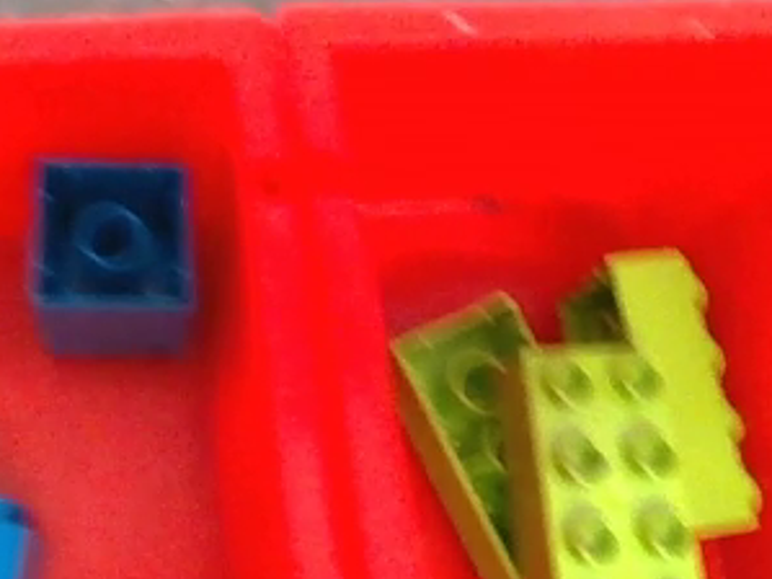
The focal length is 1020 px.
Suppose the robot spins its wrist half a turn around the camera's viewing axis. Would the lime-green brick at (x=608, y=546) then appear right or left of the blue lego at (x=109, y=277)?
left
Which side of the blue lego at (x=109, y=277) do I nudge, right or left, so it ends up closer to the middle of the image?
left
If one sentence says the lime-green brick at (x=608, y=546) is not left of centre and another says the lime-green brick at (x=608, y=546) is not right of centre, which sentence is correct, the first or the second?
the first
